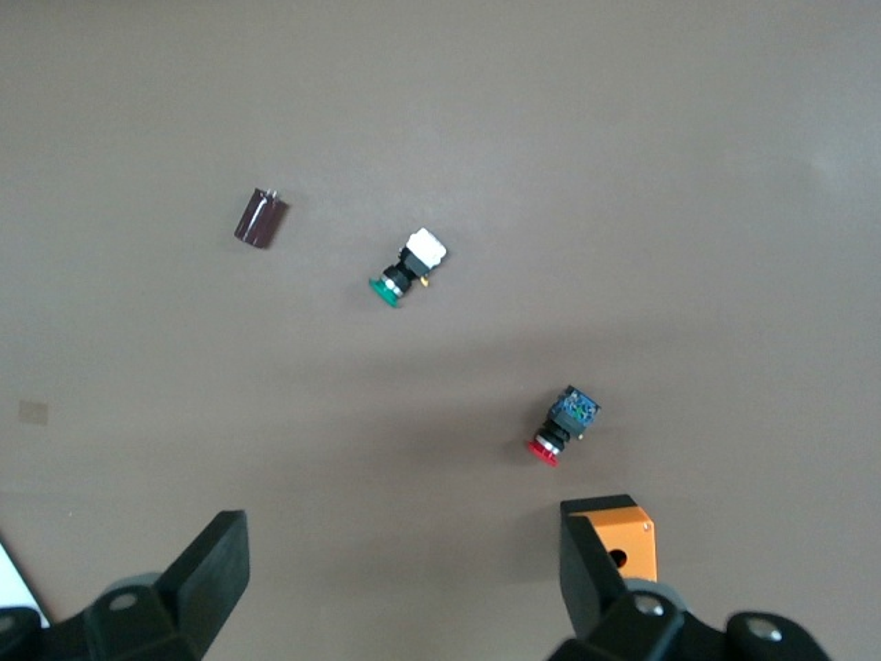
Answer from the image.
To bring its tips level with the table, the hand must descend 38.6 cm.
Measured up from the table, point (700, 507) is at 0.0 cm.
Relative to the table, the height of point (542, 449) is 2.4 cm.
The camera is 54.1 cm above the table.
